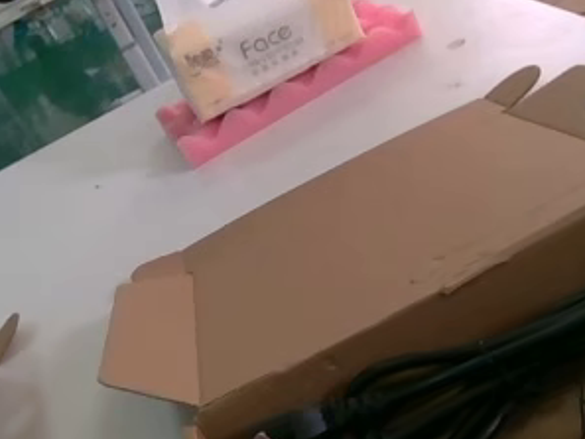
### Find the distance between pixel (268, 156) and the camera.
It's roughly 0.610 m from the lens.

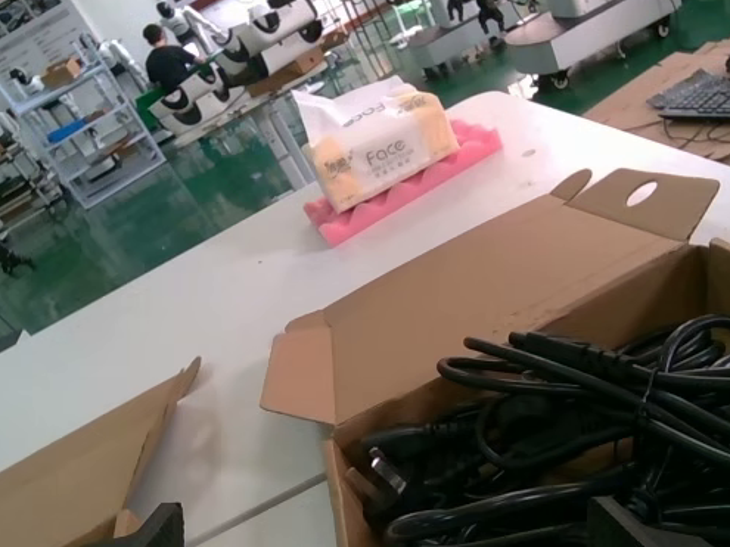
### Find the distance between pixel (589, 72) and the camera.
It's roughly 2.412 m from the lens.

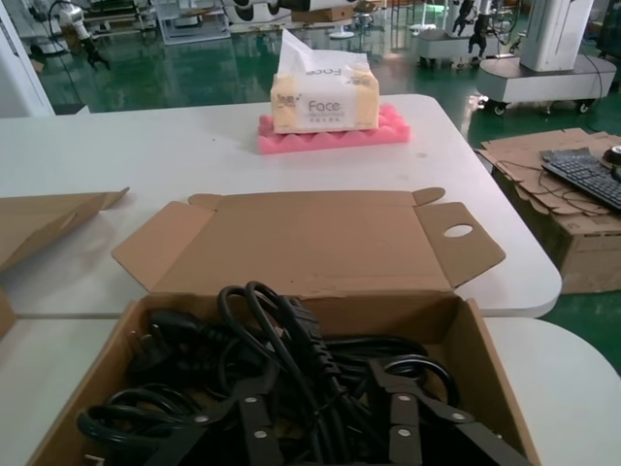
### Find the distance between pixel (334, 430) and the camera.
It's roughly 0.171 m from the lens.

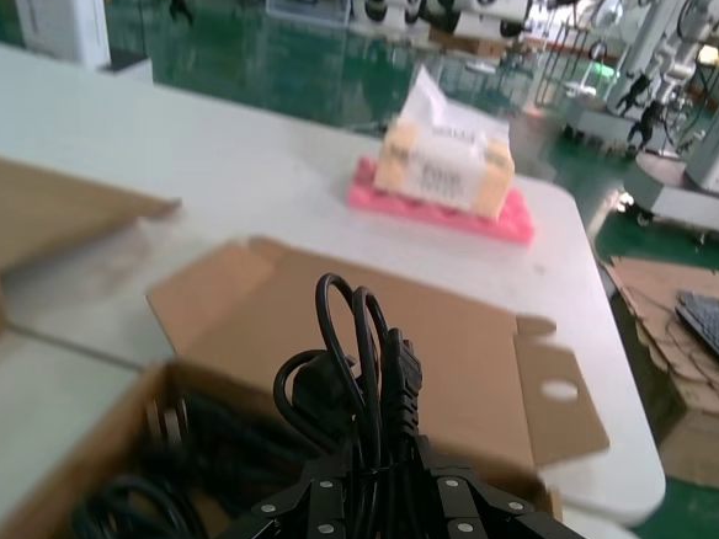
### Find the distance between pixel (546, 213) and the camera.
It's roughly 0.674 m from the lens.

